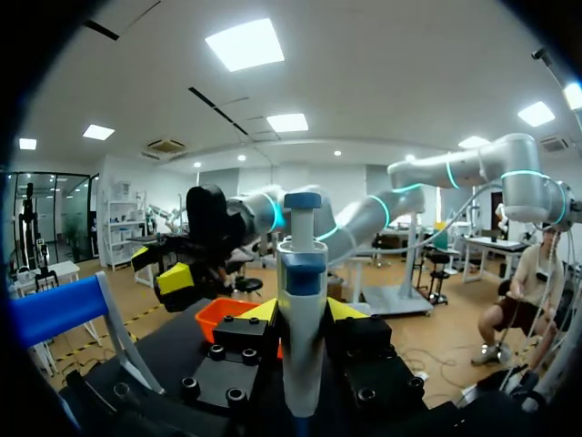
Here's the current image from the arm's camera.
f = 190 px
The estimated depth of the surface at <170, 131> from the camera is 2.5 m.
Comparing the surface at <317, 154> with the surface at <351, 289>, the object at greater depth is the surface at <317, 154>.
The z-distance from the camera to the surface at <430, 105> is 1.8 m.
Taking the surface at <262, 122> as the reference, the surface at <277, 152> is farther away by 1.4 m.
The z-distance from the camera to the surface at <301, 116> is 2.6 m.
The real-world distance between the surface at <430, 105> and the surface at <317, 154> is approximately 2.9 m.
